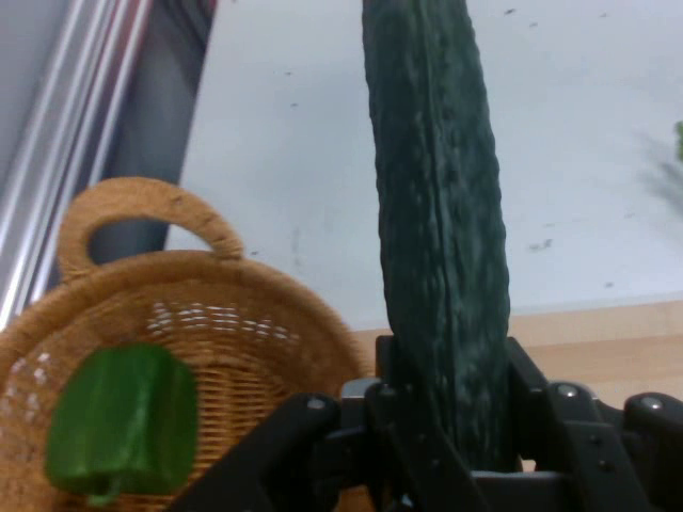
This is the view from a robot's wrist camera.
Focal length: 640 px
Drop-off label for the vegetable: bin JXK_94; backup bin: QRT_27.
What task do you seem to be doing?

I seem to be moving vegetables into or out of a wicker basket.

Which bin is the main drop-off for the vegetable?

The main drop-off is bin JXK_94.

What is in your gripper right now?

A cucumber

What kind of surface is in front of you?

It is a white surface with small dark marks, next to a strip of light wood.

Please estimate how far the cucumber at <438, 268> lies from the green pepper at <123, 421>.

Best guess: 24.7 cm.

